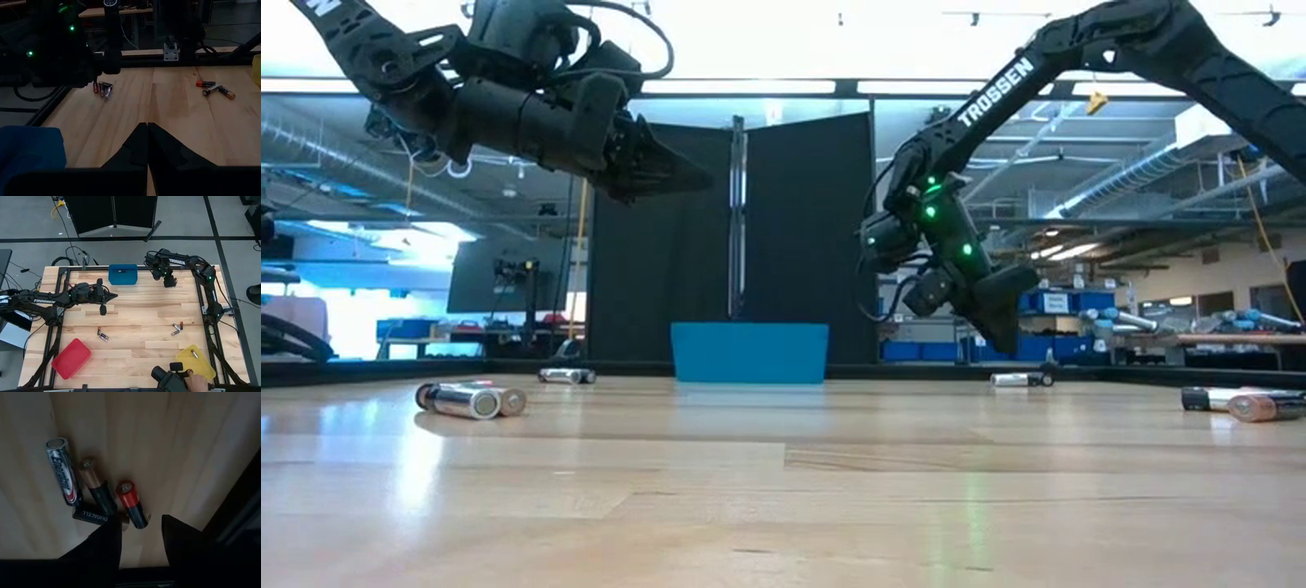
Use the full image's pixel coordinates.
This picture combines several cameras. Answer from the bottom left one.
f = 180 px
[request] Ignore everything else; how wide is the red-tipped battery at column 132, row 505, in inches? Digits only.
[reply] 0.5
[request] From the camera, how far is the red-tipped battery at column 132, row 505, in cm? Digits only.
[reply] 13.5
